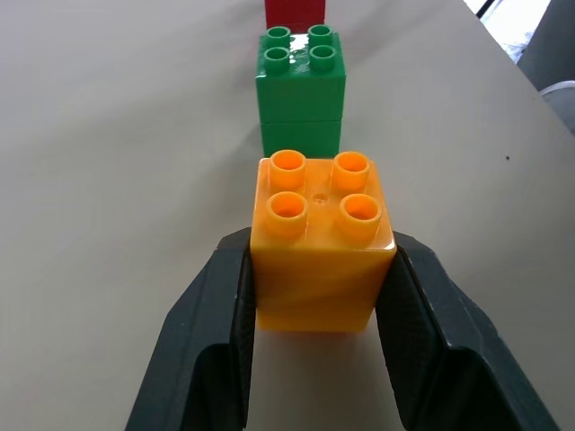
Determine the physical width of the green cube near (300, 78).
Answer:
roughly 3.0 cm
